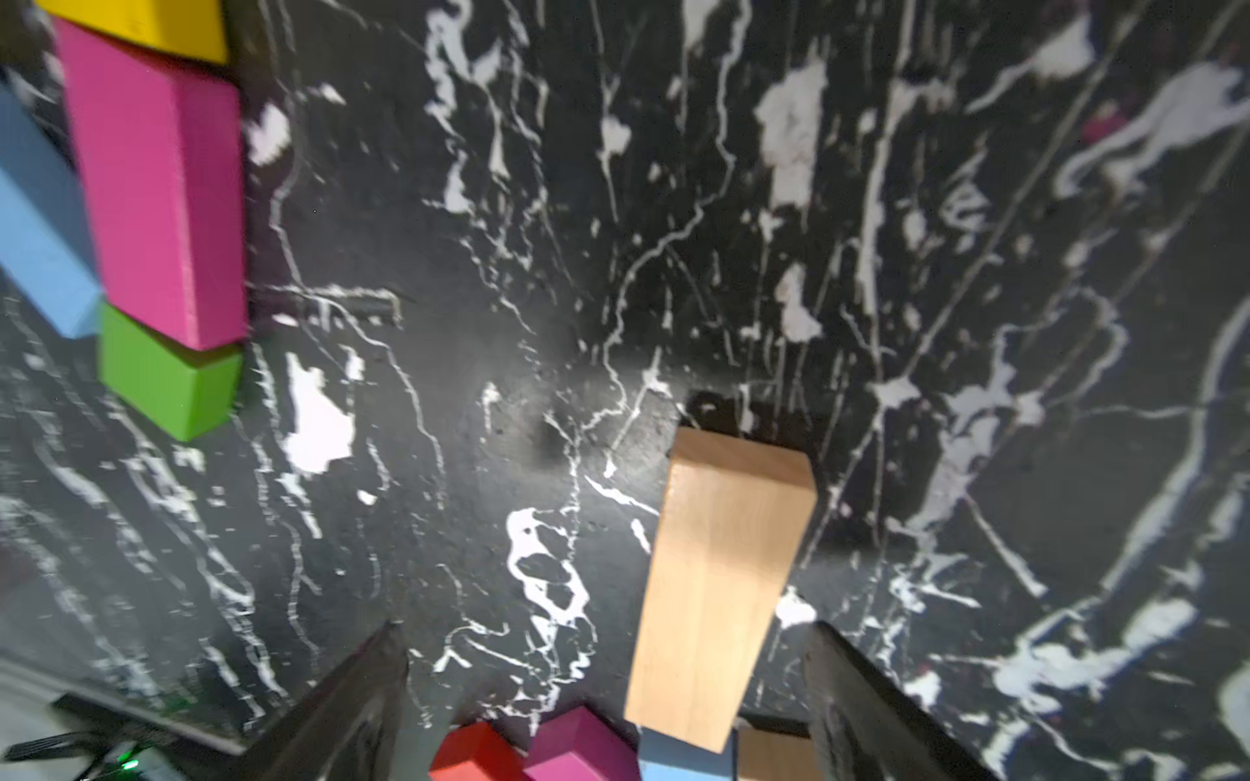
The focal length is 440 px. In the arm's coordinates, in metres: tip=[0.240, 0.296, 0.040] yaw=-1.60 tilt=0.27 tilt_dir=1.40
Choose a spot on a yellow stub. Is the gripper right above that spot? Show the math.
Yellow stub: pixel (166, 25)
Where the gripper would land: (638, 545)
Gap right in the picture ≈ -0.093 m
Gap up in the picture ≈ 0.112 m
Picture right, in the arm's axes = (cos(yaw), sin(yaw)) = (cos(-1.60), sin(-1.60)) = (-0.029, -1.000)
Picture up, in the arm's axes = (-sin(yaw), cos(yaw)) = (1.000, -0.029)
Move = gap right × picture right + gap up × picture up = -0.093 × (-0.029, -1.000) + 0.112 × (1.000, -0.029) = (0.115, 0.090) m
New position = tip + move = (0.240, 0.296) + (0.115, 0.090) = (0.355, 0.386) m
Length of the move = √(0.115² + 0.090²) = 0.146 m
Lined up (within 0.02 m)? 0.146 ≥ 0.02, so no
